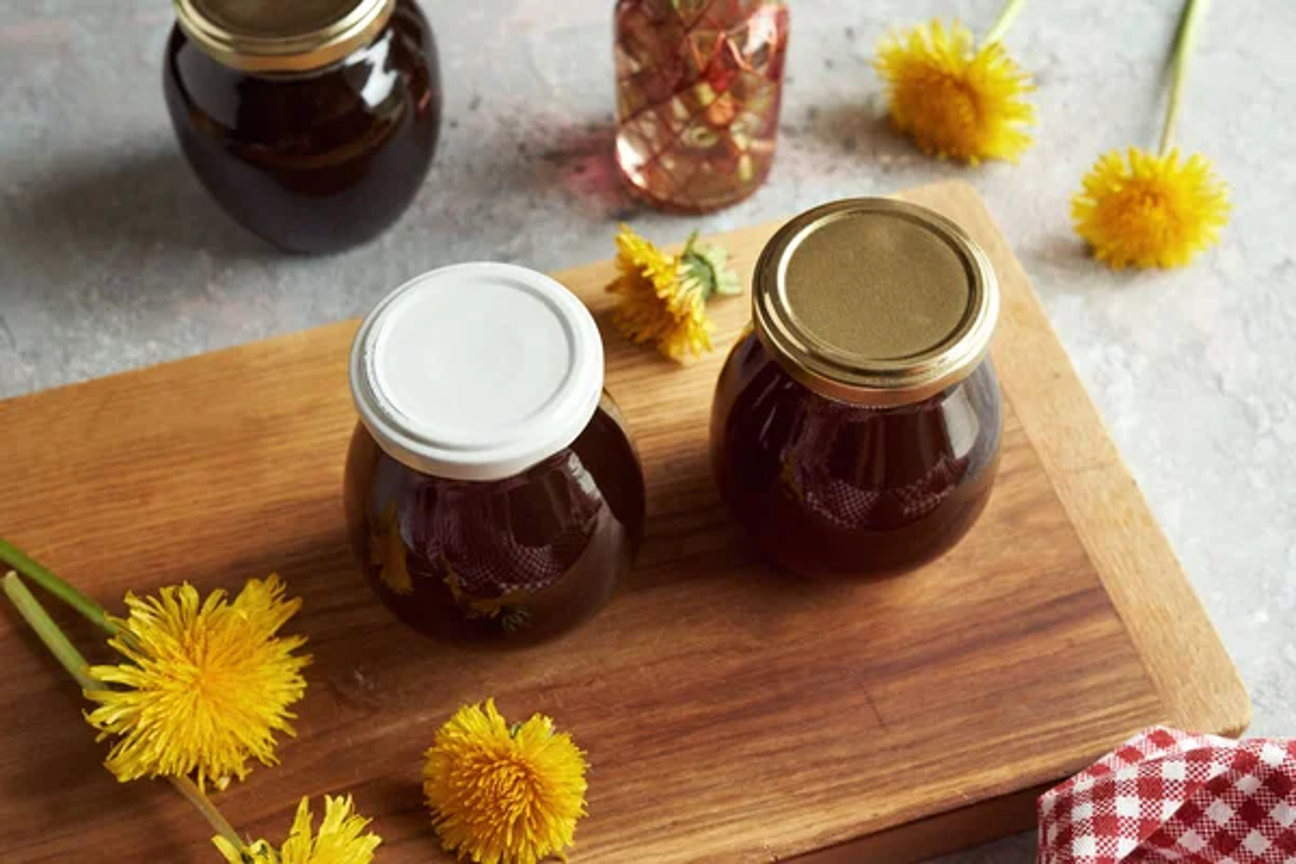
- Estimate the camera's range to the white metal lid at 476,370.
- 55.6 centimetres.
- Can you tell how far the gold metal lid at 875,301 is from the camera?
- 56.8 centimetres.
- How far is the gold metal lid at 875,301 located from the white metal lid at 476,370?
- 9.7 centimetres.
